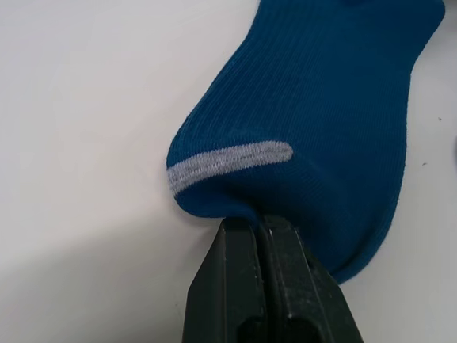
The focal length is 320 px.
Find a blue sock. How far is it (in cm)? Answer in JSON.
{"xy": [294, 136], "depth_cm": 11.1}
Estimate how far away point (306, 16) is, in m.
0.148
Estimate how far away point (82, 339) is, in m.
0.082
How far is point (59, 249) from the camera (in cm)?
9.3
